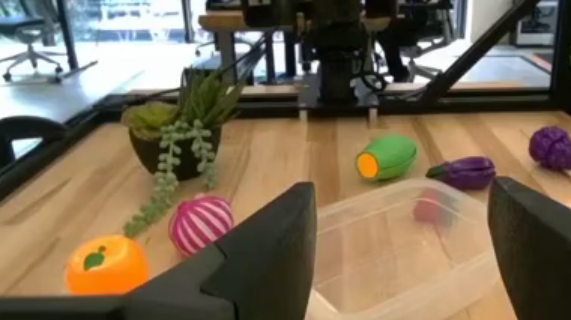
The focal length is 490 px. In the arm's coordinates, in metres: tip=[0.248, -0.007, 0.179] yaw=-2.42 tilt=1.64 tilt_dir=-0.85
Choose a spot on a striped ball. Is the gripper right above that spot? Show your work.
Striped ball: pixel (202, 223)
Where the gripper would land: below the image
Gap right in the image: about -0.138 m
Gap up in the image: about 0.260 m
Image right, in the arm's axes = (cos(yaw), sin(yaw)) = (cos(-2.42), sin(-2.42)) = (-0.751, -0.661)
Image up, in the arm's axes = (-sin(yaw), cos(yaw)) = (0.661, -0.751)
Move = gap right * image right + gap up * image up = -0.138 * (-0.751, -0.661) + 0.260 * (0.661, -0.751) = (0.275, -0.104) m
New position = tip + move = (0.248, -0.007) + (0.275, -0.104) = (0.523, -0.111) m
Length of the move = sqrt(0.275^2 + (-0.104)^2) = 0.294 m
Lined up (within 0.02 m)? 0.294 >= 0.02, so no
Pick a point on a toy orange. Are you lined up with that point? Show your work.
Toy orange: pixel (107, 269)
Where the gripper would land: below the image
Gap right in the image: about -0.183 m
Gap up in the image: about 0.193 m
Image right, in the arm's axes = (cos(yaw), sin(yaw)) = (cos(-2.42), sin(-2.42)) = (-0.751, -0.661)
Image up, in the arm's axes = (-sin(yaw), cos(yaw)) = (0.661, -0.751)
Move = gap right * image right + gap up * image up = -0.183 * (-0.751, -0.661) + 0.193 * (0.661, -0.751) = (0.265, -0.024) m
New position = tip + move = (0.248, -0.007) + (0.265, -0.024) = (0.513, -0.031) m
Length of the move = sqrt(0.265^2 + (-0.024)^2) = 0.266 m
Lined up (within 0.02 m)? 0.266 >= 0.02, so no
